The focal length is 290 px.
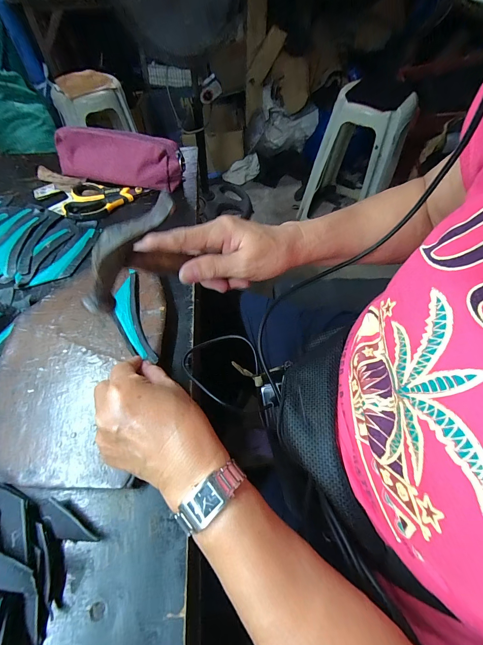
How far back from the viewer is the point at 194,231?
26.3 cm

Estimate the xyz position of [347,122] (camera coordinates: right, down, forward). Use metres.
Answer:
(0.387, -0.737, 1.106)

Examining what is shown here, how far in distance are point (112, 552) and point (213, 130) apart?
1.767m

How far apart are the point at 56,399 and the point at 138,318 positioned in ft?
0.380

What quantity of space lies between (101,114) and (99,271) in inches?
51.25

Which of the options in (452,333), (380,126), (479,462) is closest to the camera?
(479,462)

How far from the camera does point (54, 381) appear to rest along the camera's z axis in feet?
0.969

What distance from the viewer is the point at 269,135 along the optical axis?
1650 mm

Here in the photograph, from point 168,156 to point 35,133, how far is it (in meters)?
1.483

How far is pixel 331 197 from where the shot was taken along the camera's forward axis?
63.82 inches

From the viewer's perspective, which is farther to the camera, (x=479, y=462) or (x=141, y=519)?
(x=141, y=519)

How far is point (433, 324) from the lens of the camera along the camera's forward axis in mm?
193

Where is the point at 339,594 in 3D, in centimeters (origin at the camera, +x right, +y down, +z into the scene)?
(6.2, 17.6, 19.3)

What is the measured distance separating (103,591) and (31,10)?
2285 mm

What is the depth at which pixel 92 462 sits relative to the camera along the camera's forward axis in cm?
25.5

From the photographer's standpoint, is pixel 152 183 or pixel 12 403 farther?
pixel 152 183

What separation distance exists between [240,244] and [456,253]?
0.512 ft

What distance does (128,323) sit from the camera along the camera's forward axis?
33.0cm

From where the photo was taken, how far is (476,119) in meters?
0.188

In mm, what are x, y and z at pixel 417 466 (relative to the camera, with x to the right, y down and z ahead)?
(102, 84, 177)

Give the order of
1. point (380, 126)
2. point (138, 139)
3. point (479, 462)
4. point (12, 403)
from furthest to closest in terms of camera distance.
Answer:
point (380, 126), point (138, 139), point (12, 403), point (479, 462)

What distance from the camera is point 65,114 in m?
1.179
